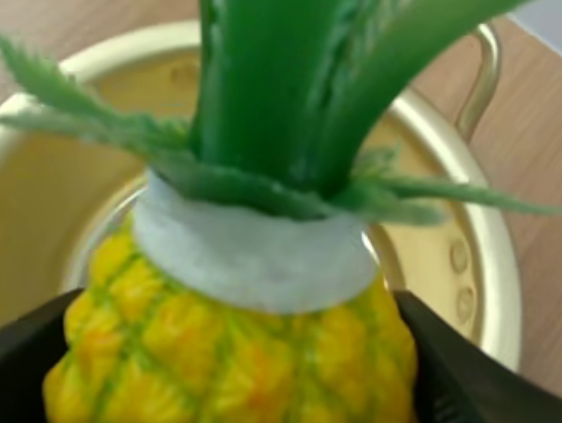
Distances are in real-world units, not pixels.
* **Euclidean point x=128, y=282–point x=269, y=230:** 0.02 m
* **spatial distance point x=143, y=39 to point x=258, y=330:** 0.13 m
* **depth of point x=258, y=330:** 0.08 m
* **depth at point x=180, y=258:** 0.09 m
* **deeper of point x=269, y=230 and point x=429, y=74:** point x=429, y=74
